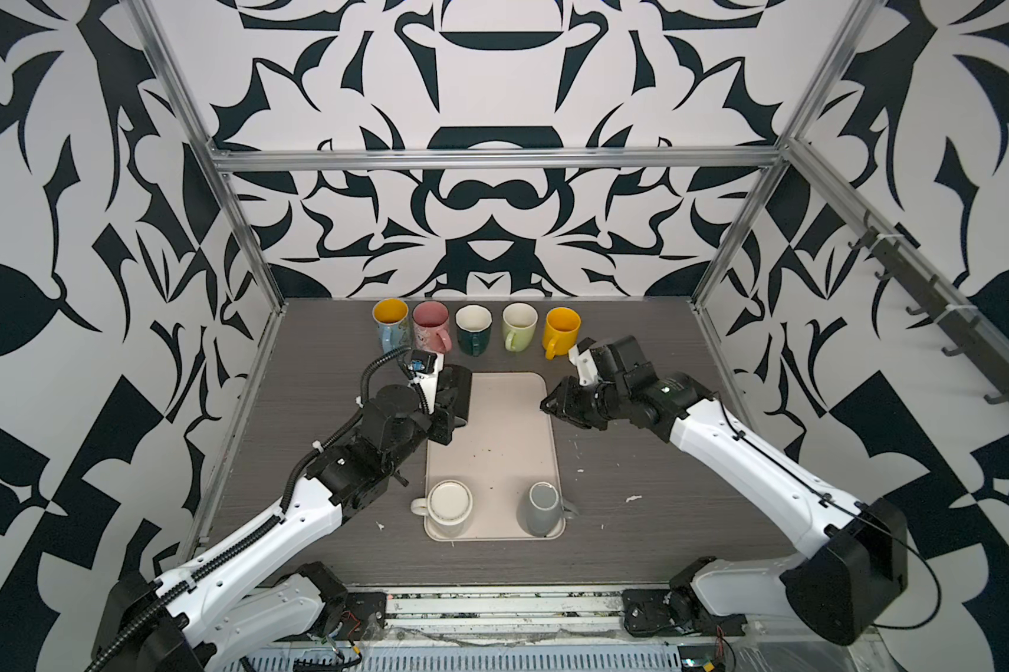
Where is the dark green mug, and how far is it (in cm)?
(473, 323), 108.9 cm
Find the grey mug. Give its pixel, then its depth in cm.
(546, 507), 77.6 cm
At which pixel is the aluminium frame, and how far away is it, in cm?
(227, 160), 95.3 cm
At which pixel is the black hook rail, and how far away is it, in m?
(972, 336), 0.558 m
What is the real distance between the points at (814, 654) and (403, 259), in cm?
112.8
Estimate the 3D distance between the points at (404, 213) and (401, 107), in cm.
24.4
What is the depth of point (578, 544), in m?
0.83
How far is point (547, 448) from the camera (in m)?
0.95
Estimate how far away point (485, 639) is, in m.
0.73
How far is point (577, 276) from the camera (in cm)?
122.0
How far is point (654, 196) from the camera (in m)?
1.04
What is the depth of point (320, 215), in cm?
107.9
